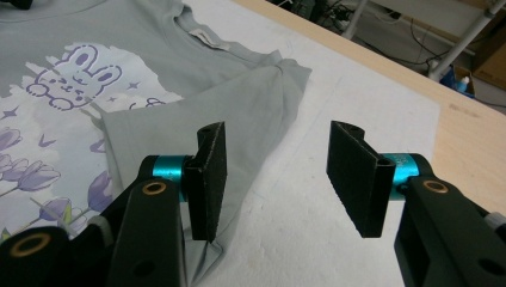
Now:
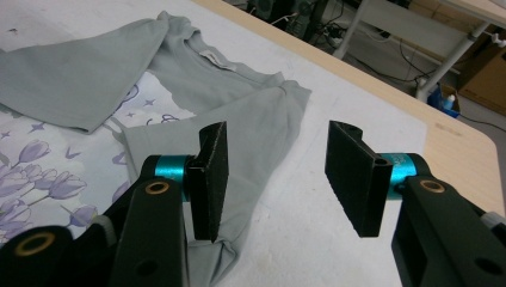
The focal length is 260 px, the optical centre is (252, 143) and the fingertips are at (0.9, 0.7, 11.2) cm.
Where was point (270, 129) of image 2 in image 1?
[263, 112]
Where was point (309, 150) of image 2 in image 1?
[308, 133]
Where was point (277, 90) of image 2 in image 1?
[273, 69]
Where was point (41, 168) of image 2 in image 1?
[10, 157]
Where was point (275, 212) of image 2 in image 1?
[269, 202]
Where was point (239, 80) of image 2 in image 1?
[232, 60]
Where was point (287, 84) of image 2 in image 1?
[284, 63]
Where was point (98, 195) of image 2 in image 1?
[73, 186]
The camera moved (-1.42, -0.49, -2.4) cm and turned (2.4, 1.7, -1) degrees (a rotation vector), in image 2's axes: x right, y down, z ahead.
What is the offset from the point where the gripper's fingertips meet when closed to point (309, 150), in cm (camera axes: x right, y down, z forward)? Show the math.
Same point in image 1: (308, 133)
Lens distortion: small
Corrected for the turn = (308, 133) rotated by (-2.4, -1.7, 1) degrees = (300, 145)
Parallax in x = 300 - 309 = -9 px, too small to triangulate
Estimated depth ≈ 29.1 cm
Right of the camera = (x - centre x) × depth / focal length = (309 - 252) × 29.1 / 260 = 6.4 cm
Down from the camera = (y - centre y) × depth / focal length = (150 - 143) × 29.1 / 260 = 0.8 cm
Offset = (right, down, depth) - fingertips = (6.4, 0.8, 29.1) - (0.9, 0.7, 11.2) = (5.5, 0.1, 17.9) cm
Between the fingers? no
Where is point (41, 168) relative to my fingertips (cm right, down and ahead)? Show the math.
Same point in image 1: (10, 157)
Lens distortion: small
Corrected for the turn = (10, 157) rotated by (-2.4, -1.7, 1) degrees = (-6, 164)
Parallax in x = -6 - 41 = -47 px
Pixels from centre = -6 - 252 = -258 px
Depth = (focal length × move right - pixels from centre × move ahead) / parallax = (260 × (-1.42) - (-258) × (-2.4)) / (-47) = (-369.2 - 619.2) / (-47) = -988.4 / (-47) = 21.0 cm
Right of the camera ≈ -17.3 cm
Down from the camera ≈ 2.0 cm
Offset = (right, down, depth) - fingertips = (-17.3, 2.0, 21.0) - (0.9, 0.7, 11.2) = (-18.2, 1.3, 9.8) cm
Between the fingers? no
